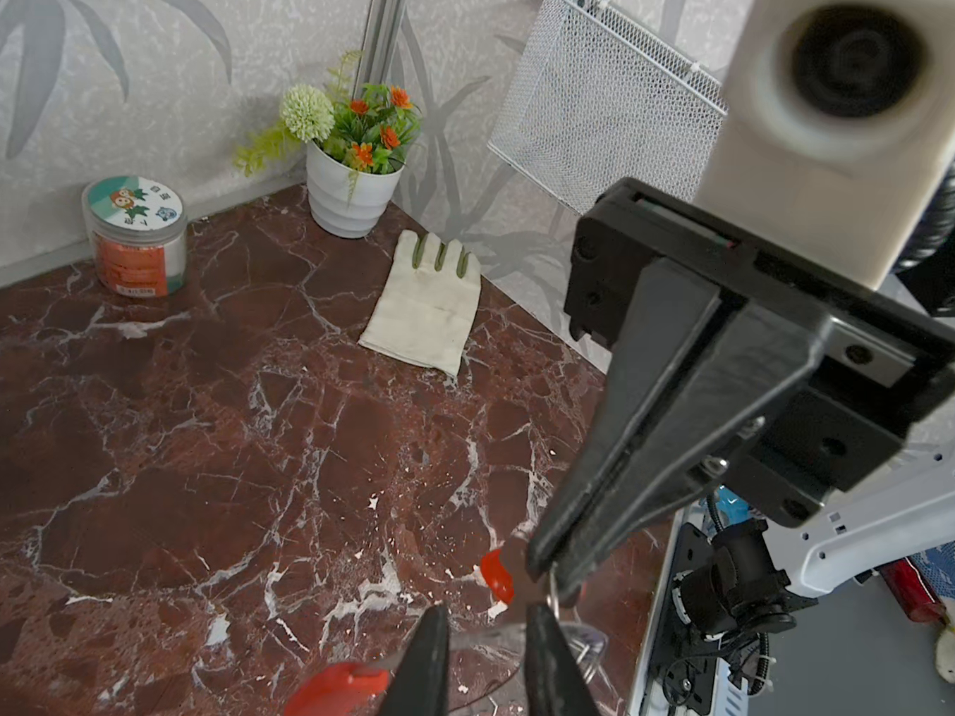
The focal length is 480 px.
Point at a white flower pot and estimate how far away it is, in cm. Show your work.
Pixel: (348, 196)
Opposite edges: (306, 183), (385, 207)
Apparent size = √((385 − 306)² + (207 − 183)²) = 83 px
Actual size ≈ 10.6 cm
Depth = focal length × actual size ÷ apparent size = 480 × 10.6 ÷ 83 = 61.3 cm
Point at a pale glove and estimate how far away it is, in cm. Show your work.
Pixel: (418, 329)
Opposite edges: (384, 287), (474, 314)
Apparent size = √((474 − 384)² + (314 − 287)²) = 94 px
Actual size ≈ 13.1 cm
Depth = focal length × actual size ÷ apparent size = 480 × 13.1 ÷ 94 = 66.9 cm
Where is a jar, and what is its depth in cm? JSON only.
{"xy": [132, 208], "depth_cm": 46.0}
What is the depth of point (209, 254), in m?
0.576
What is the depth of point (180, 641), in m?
0.355
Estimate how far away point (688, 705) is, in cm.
47.6
